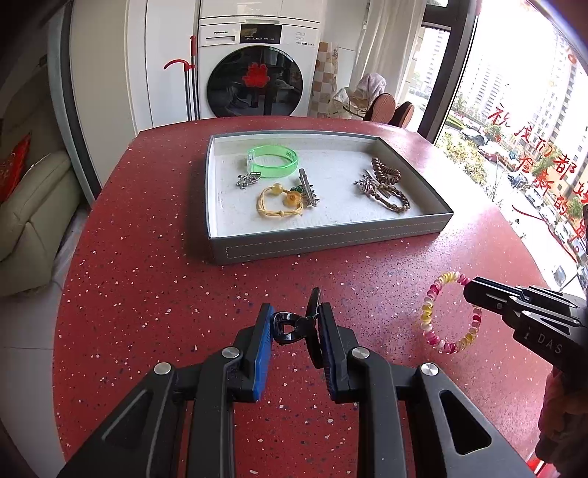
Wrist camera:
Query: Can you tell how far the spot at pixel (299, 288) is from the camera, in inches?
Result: Close to 7.6 inches.
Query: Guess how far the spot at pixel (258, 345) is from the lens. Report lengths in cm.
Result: 8.1 centimeters, roughly.
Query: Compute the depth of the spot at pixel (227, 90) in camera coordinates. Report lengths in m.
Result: Maybe 0.886 meters.
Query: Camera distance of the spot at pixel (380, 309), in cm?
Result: I'd estimate 18.9 centimeters.
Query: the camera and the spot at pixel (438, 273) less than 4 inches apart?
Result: nope
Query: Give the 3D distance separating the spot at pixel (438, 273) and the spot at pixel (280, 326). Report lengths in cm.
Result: Straight line: 20.6 centimeters.
